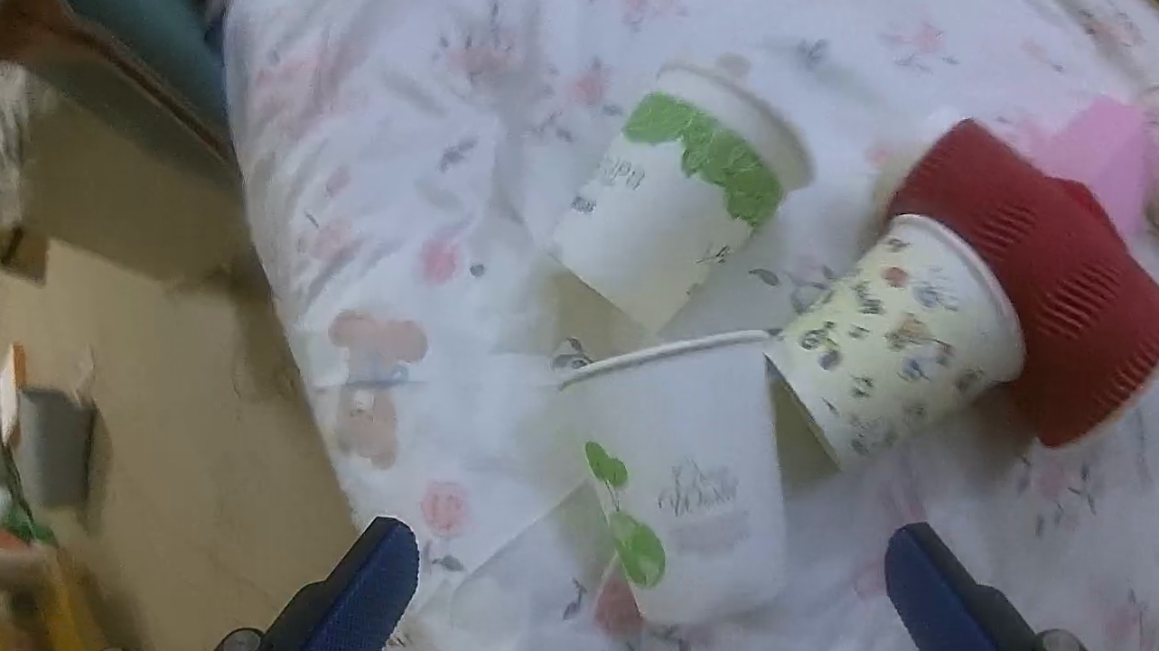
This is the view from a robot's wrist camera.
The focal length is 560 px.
<question>how far away is the white cup at (674, 424) from the camera in this shot
Report lengths in cm.</question>
<answer>About 15.0 cm</answer>
<question>Teleop here, how wide is the white cup at (674, 424) so I can set the jaws, in cm?</question>
<answer>About 5.4 cm</answer>
